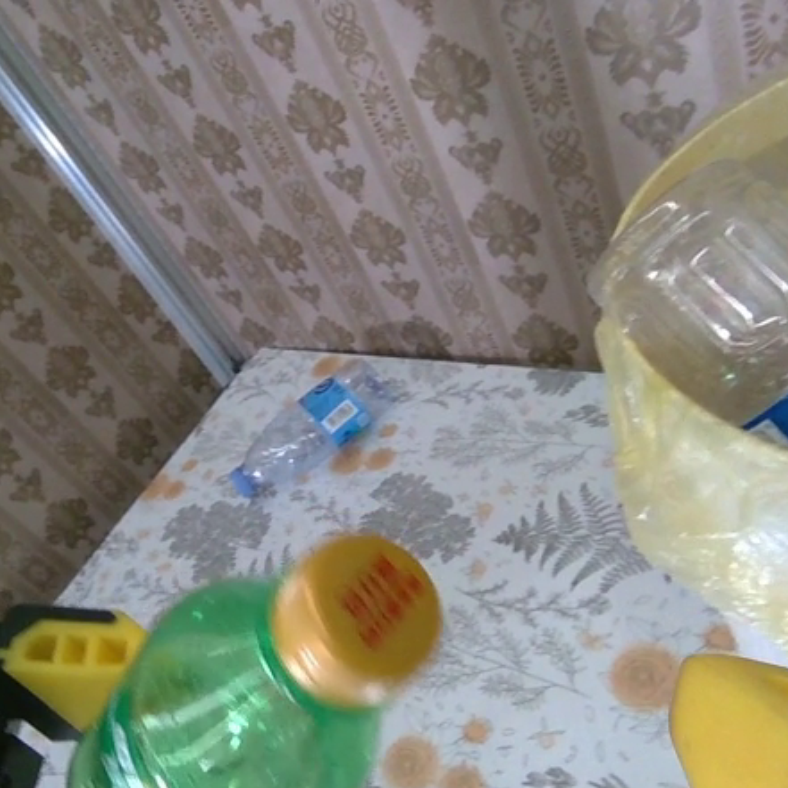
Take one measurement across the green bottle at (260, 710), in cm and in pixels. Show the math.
True size: about 5.7 cm
Edge pixels: (149, 637), (365, 779)
Apparent size = sqrt((365 - 149)^2 + (779 - 637)^2) = 258 px
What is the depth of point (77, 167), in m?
0.830
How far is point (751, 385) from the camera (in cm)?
21.6
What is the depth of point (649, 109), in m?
0.472
